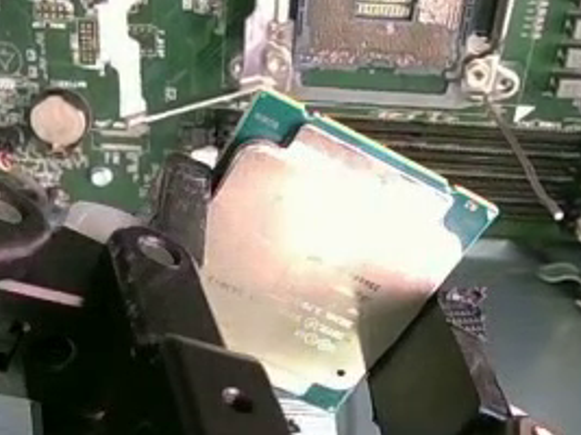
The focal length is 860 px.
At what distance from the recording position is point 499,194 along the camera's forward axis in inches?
13.23

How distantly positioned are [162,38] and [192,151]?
0.042 metres

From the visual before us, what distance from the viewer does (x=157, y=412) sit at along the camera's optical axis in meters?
0.085

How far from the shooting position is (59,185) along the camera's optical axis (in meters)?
0.334

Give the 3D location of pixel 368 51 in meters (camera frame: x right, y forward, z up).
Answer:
(0.027, 0.307, 0.057)

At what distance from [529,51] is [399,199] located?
189 millimetres

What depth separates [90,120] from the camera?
0.320 metres

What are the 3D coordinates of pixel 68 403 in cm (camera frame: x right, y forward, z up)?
(-2.8, 10.7, -2.4)

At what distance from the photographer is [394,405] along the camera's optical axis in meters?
0.147

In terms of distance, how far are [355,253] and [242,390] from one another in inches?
2.37

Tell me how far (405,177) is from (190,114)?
190mm

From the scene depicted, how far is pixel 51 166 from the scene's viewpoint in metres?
0.330

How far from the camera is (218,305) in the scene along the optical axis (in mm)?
150

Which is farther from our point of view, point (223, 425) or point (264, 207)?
point (264, 207)

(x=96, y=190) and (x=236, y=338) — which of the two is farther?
(x=96, y=190)

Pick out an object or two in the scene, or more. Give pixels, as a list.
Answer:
- cpu cover (127, 59)

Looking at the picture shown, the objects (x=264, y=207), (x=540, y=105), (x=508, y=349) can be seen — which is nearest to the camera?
(x=264, y=207)

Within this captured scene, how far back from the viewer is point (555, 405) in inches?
10.68
